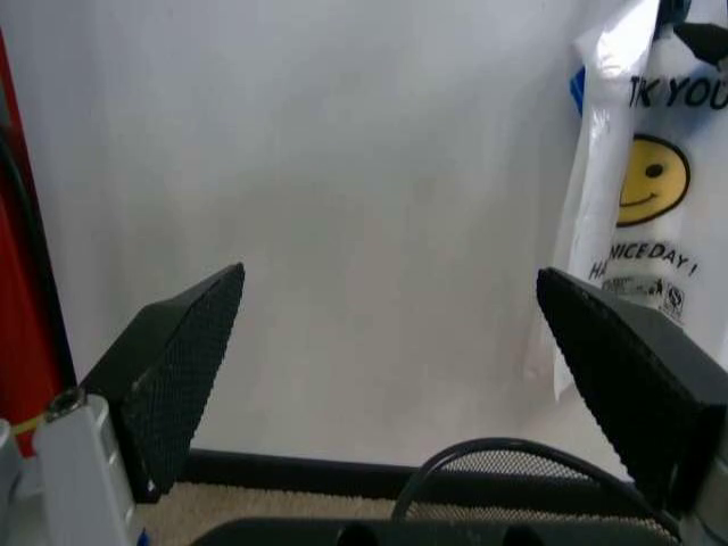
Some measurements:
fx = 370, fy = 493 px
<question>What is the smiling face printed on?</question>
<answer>A white plastic bag</answer>
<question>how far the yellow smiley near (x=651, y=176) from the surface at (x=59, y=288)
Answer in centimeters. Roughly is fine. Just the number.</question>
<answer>82</answer>
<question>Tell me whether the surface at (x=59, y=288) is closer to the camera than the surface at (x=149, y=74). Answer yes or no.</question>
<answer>no</answer>
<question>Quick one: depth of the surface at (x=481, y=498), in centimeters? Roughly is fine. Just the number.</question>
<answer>59</answer>
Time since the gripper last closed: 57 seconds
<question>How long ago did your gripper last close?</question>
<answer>It last closed 57 seconds ago.</answer>
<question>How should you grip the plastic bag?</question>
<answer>Gently pinch a loose fold</answer>
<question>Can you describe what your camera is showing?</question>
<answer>Two dark gripper fingers are open above a plain whitish surface, with a printed plastic bag on the right, something red on the left, and a black mesh item near the bottom.</answer>
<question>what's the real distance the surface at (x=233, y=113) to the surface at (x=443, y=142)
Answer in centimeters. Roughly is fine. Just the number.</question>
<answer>26</answer>
